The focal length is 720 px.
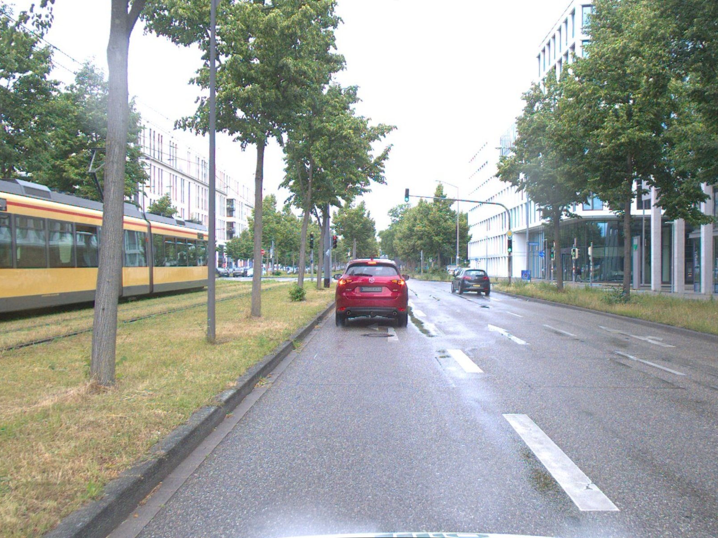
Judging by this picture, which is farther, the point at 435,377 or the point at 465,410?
the point at 435,377

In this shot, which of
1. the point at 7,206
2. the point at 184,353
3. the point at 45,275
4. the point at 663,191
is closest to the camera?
the point at 184,353

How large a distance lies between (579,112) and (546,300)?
8.74 metres

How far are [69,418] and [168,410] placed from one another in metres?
0.82

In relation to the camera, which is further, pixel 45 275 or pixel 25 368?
pixel 45 275

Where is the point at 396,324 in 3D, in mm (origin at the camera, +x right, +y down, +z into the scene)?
(988, 1376, 18910)

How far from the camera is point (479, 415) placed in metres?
7.33

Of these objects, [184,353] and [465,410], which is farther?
[184,353]

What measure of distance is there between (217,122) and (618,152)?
18.3 m

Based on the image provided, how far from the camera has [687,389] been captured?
905cm

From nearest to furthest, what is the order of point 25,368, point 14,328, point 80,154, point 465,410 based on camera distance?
point 465,410 < point 25,368 < point 14,328 < point 80,154

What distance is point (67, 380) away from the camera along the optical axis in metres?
8.69

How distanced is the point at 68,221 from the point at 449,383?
50.1ft

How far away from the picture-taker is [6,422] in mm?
6497

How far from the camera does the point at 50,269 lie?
19.8 m

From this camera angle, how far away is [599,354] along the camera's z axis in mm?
12846

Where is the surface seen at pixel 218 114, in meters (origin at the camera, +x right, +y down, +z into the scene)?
(-2.84, -2.99, 14.79)

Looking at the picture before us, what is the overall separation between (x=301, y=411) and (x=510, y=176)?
97.6 ft

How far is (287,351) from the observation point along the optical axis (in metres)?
12.3

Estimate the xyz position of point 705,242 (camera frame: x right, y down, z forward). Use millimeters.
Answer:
(21467, -1556, 43947)

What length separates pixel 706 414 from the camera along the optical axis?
740 cm

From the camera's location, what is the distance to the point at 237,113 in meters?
15.7

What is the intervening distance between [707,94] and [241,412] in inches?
582
